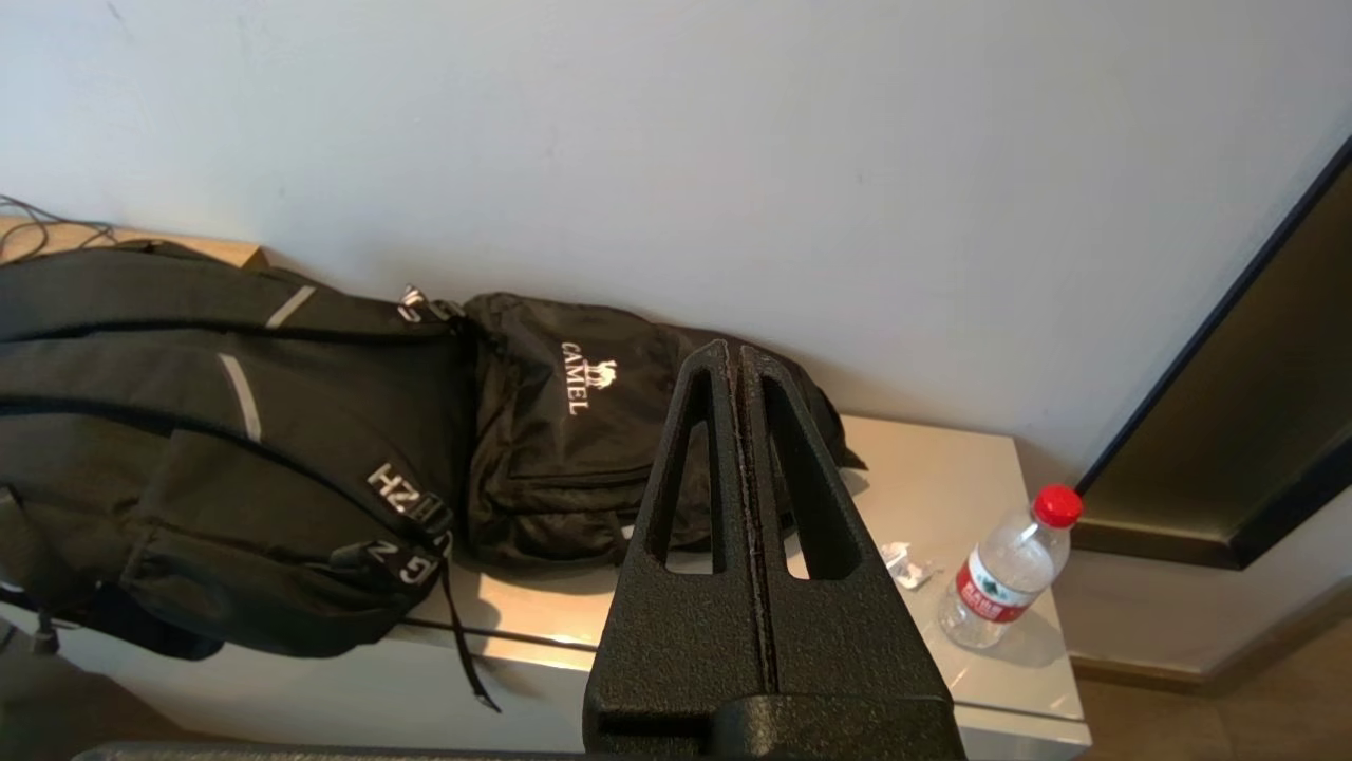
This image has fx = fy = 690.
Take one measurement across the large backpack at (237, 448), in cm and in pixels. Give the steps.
Real size ≈ 31.0 cm
Opposite edges: (237, 268), (237, 643)
Size in the image = 643 − 268 = 375 px
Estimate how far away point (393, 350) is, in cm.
63.2
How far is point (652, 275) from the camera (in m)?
0.73
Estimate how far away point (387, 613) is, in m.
0.52
